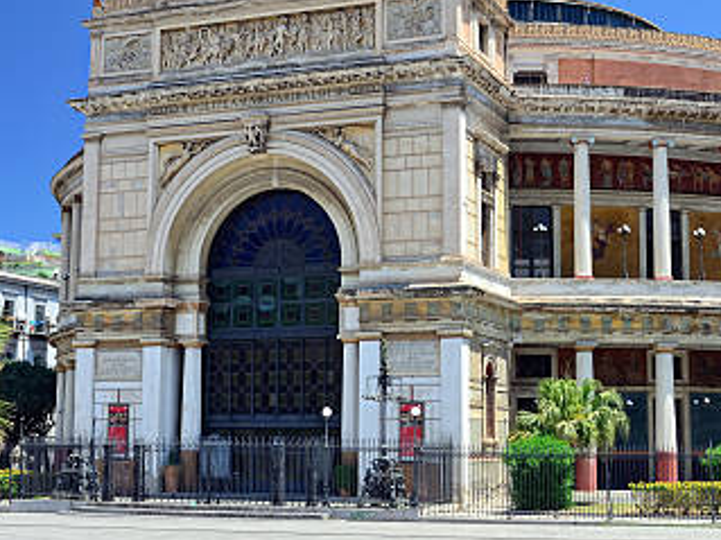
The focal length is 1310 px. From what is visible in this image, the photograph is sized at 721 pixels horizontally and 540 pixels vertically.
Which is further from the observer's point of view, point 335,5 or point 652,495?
point 335,5

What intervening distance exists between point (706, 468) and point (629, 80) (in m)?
16.6

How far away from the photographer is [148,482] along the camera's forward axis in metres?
42.1

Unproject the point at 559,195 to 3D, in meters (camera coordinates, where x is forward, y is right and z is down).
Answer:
(46.53, 7.08, -2.66)

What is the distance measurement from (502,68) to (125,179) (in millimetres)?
13332

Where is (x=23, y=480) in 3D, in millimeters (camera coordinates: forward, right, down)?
(40913, -10379, 6478)

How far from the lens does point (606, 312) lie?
142 ft

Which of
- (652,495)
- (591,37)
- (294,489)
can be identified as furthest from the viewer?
(591,37)

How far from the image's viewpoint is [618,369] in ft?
150

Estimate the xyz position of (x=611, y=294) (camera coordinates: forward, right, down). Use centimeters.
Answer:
(4381, 841, 83)

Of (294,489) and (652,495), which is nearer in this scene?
(652,495)

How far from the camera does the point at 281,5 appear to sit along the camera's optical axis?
42.2 meters

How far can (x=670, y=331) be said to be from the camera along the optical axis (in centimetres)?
4358

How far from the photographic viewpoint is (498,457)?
38.4 m

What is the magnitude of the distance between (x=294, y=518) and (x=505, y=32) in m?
19.6

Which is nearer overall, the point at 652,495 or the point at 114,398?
the point at 652,495

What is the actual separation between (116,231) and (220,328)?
478 centimetres

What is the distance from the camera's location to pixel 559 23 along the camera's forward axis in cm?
5192

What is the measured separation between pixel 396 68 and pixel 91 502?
15.8m

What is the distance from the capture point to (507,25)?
4508cm

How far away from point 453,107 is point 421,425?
967 cm

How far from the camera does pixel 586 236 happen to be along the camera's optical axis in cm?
4375

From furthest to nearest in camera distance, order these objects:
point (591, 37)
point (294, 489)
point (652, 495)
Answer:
point (591, 37) → point (294, 489) → point (652, 495)
